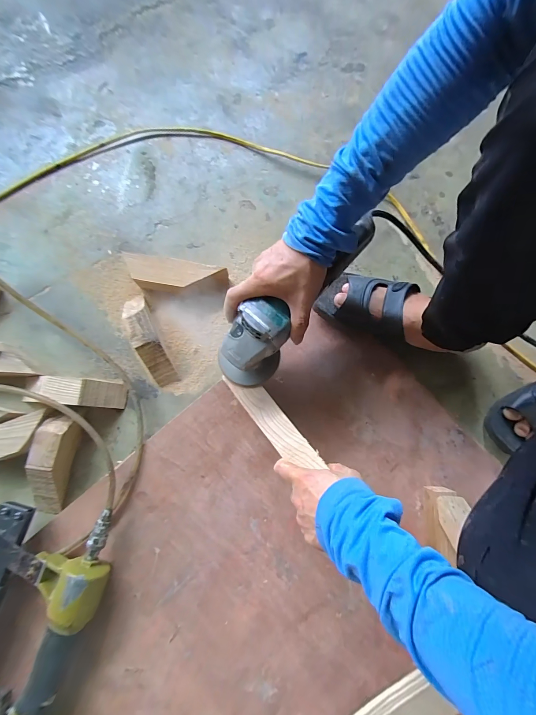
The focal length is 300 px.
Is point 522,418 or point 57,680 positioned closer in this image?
point 57,680

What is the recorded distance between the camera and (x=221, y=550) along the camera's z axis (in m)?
0.45

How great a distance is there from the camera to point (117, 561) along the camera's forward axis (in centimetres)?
43.6

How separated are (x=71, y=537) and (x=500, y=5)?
719 millimetres

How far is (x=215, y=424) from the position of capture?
1.585 feet

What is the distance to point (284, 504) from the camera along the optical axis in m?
0.46

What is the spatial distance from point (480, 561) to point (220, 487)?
1.081 ft

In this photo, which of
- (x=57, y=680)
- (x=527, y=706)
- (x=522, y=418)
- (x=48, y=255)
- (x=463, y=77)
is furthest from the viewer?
(x=48, y=255)

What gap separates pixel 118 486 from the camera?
45.2 centimetres

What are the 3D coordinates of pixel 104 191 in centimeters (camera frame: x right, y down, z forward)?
(-31.8, -32.1, 58.6)

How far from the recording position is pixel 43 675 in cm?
36.9

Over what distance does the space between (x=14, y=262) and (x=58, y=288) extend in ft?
0.32

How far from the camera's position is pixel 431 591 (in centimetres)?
21.6

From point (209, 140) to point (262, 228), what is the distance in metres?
0.23

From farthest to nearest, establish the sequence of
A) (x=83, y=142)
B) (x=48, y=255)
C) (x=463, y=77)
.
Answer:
(x=83, y=142) → (x=48, y=255) → (x=463, y=77)

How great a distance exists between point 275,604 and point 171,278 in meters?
0.52

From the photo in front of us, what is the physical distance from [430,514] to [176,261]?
562mm

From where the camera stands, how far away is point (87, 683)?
397mm

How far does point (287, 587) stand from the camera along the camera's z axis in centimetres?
44.0

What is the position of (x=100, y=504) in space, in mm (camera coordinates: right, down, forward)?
(-249, 219, 450)

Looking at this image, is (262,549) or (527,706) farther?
(262,549)

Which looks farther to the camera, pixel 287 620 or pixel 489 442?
pixel 489 442

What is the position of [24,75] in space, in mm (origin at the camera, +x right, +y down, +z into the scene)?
(-525, -608, 651)
